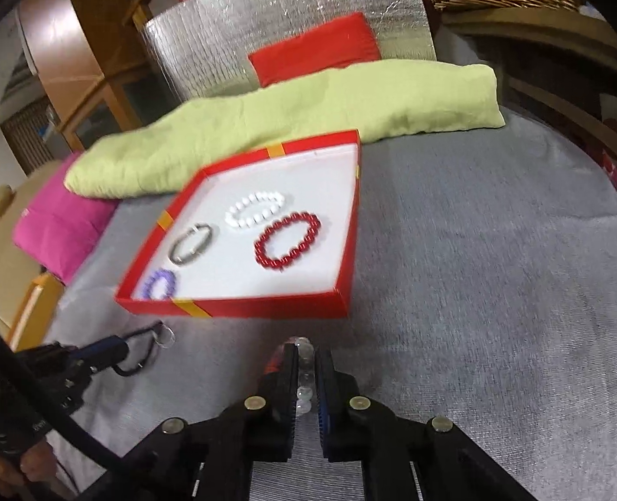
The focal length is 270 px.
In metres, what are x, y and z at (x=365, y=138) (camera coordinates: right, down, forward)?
(0.081, -0.163, 0.354)

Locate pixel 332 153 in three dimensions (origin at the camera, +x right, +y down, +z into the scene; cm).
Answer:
(3.4, -13.4, 34.9)

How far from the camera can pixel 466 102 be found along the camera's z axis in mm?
295

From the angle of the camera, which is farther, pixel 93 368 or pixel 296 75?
pixel 296 75

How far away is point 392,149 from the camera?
332 millimetres

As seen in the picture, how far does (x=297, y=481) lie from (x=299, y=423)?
0.036 meters

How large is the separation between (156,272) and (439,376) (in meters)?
0.302

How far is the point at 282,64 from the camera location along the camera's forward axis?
72.1 cm

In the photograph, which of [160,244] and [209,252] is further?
[160,244]

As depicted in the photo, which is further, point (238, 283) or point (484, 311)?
point (238, 283)

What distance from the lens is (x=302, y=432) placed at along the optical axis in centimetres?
12.6

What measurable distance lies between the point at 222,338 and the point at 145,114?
103.8 centimetres

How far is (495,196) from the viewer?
21.9 centimetres

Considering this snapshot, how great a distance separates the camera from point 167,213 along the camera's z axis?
0.344 meters

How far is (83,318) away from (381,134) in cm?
52.7

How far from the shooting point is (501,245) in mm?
178

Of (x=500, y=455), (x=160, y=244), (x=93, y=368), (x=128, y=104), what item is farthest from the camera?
(x=128, y=104)

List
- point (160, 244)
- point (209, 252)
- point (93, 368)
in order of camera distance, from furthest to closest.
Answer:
1. point (160, 244)
2. point (209, 252)
3. point (93, 368)

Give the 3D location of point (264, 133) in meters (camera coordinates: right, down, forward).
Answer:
(-0.068, -0.186, 0.389)

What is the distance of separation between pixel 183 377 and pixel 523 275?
276 mm

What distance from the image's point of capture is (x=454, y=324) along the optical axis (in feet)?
0.482

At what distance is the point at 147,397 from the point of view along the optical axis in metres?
0.170

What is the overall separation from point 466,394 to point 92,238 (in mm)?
705
